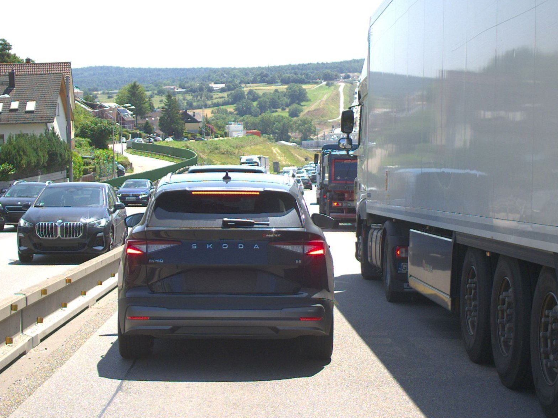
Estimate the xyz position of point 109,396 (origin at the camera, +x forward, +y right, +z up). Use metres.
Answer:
(8.79, -1.23, -1.35)

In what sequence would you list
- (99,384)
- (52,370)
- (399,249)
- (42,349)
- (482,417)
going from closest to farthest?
(482,417), (99,384), (52,370), (42,349), (399,249)

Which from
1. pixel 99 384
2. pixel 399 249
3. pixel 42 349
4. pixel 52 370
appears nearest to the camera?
pixel 99 384

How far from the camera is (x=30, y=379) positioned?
9526mm

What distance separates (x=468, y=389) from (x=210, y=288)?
210 centimetres

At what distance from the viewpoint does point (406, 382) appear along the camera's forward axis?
9325 millimetres

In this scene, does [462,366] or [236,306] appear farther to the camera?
[462,366]

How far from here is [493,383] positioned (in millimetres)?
9476

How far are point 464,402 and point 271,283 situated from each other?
5.82ft

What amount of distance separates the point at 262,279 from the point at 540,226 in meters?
2.35

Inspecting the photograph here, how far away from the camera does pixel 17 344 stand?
9987 millimetres

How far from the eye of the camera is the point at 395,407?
8354 millimetres

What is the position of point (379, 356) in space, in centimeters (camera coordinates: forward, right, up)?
(1082, 89, -130)

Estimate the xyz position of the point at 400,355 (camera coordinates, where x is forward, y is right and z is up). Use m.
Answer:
(10.93, 1.09, -1.31)

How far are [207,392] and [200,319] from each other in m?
0.59

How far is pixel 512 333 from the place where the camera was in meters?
9.28

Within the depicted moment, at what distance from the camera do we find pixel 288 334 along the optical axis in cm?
931

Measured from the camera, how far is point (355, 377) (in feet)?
31.5

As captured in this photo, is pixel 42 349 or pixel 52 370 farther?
pixel 42 349

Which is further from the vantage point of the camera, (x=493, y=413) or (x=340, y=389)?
(x=340, y=389)

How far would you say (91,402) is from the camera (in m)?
8.48

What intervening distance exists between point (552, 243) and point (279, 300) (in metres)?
2.49

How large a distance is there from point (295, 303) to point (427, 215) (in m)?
3.88
